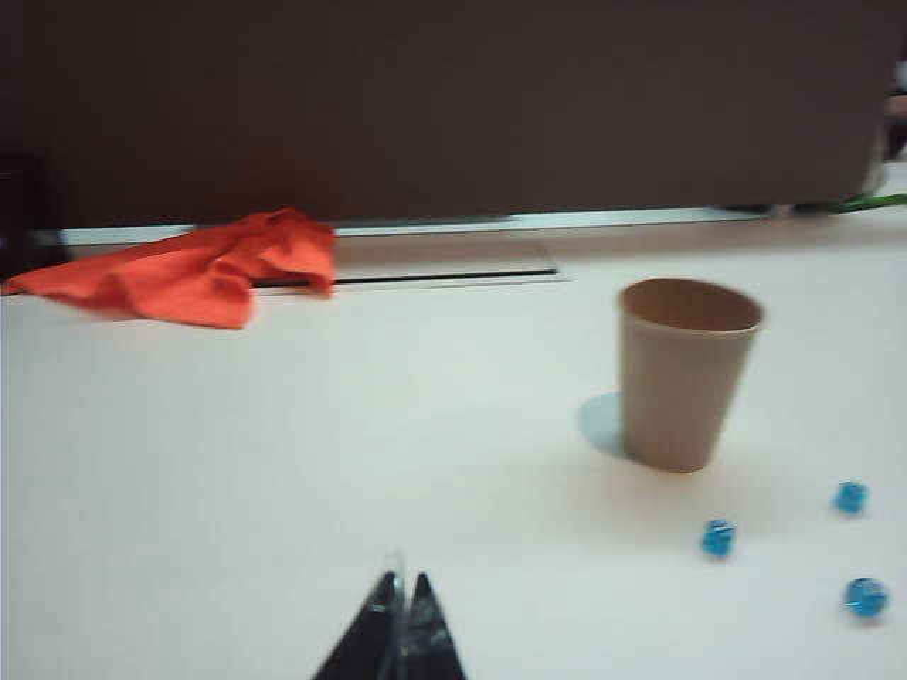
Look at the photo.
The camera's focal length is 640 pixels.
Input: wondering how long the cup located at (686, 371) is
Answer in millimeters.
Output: Around 109 mm long.
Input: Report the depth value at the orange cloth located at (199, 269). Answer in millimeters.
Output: About 578 mm.
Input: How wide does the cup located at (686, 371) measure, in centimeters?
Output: Looks like 6.3 cm.
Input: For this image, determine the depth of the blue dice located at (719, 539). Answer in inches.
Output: It's about 12.0 in away.
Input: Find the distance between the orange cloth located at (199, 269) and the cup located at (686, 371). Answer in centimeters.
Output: Roughly 44.0 cm in a straight line.
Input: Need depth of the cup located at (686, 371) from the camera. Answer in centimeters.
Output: Maybe 32.3 cm.
